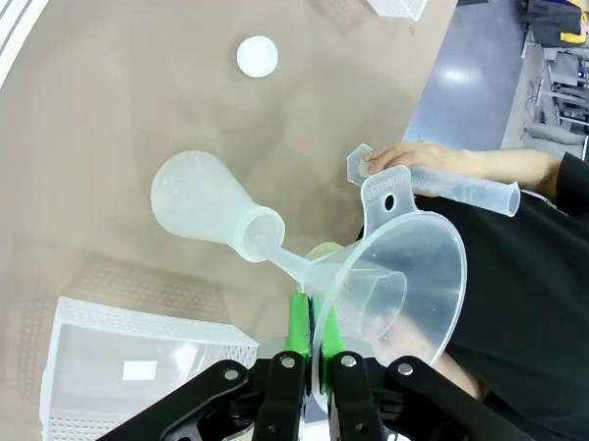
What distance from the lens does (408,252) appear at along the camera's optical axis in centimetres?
16.7

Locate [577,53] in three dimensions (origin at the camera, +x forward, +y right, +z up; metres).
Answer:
(3.495, 4.024, 2.417)

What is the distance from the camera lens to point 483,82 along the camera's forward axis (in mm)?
2622

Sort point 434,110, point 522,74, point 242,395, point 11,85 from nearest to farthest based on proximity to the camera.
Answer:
point 242,395, point 11,85, point 434,110, point 522,74

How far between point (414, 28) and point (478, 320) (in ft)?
1.743

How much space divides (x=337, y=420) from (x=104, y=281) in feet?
1.266

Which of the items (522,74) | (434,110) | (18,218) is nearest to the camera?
(18,218)

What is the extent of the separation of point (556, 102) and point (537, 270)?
586.8 cm

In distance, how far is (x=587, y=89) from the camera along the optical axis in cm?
369.5

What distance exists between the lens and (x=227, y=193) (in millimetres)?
320

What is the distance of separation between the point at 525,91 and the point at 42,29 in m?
4.509

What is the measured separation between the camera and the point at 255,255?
0.978 feet

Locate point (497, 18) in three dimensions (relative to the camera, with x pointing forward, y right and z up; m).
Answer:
(2.528, 1.855, 1.879)

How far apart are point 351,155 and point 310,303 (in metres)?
0.450

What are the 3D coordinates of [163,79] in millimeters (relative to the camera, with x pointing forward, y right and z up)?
(360, -147, 159)

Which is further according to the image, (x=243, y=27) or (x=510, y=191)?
(x=243, y=27)

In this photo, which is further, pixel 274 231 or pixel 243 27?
pixel 243 27

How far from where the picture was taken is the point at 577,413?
1.100 feet

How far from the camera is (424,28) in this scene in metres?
0.602

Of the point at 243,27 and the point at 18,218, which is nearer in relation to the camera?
the point at 18,218

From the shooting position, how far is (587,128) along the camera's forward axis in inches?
163.05

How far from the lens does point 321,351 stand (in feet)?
0.379

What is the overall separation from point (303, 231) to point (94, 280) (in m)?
0.317
